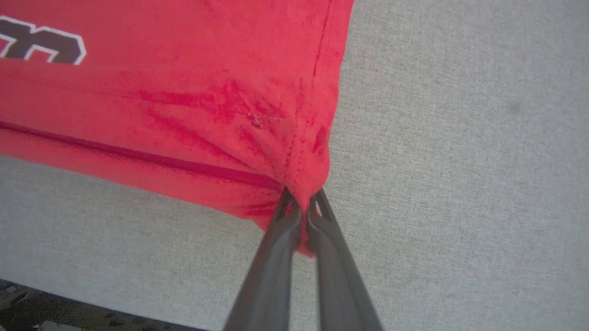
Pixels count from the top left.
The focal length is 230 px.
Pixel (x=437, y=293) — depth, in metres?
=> 0.172m.
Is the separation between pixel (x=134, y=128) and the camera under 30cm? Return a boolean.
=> True
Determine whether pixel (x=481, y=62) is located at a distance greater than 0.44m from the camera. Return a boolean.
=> False
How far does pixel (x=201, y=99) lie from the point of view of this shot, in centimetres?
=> 14.6cm.
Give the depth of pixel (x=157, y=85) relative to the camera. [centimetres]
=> 15.0cm.
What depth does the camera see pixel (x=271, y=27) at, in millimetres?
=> 160mm.
